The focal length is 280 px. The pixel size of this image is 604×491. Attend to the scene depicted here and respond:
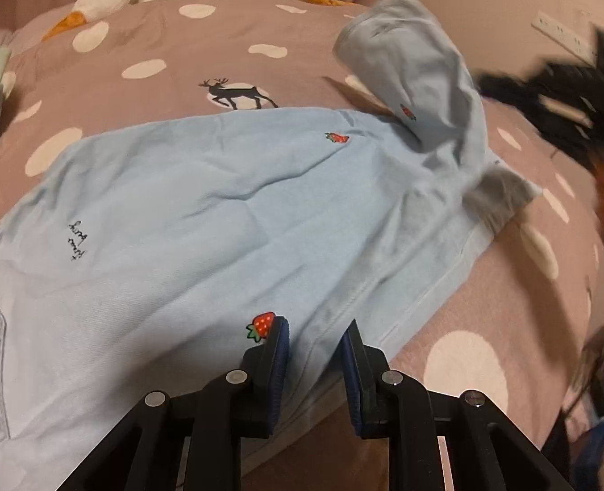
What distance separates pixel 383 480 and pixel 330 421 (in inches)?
1.54

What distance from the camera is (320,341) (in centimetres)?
11.1

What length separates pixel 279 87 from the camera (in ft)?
0.915

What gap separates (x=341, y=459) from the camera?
3.41 inches

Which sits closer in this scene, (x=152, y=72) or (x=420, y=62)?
(x=420, y=62)

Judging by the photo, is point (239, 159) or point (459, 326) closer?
point (459, 326)

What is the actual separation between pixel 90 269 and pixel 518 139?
701 mm

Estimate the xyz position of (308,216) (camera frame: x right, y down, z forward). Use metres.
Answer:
(0.004, -0.016, 0.153)

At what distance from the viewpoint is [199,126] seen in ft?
0.562

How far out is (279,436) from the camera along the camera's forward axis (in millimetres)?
91

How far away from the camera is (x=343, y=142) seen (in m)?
0.196

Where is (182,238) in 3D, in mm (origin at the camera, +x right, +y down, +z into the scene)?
(-59, -4, 127)

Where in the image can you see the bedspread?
[147, 39]

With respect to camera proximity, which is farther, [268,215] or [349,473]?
[268,215]

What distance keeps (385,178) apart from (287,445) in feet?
0.563

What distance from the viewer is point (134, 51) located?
28.3 centimetres

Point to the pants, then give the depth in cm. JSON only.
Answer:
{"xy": [210, 227], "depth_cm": 13.4}

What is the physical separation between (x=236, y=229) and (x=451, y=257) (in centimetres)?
13.3

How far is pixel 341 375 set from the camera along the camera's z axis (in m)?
0.107
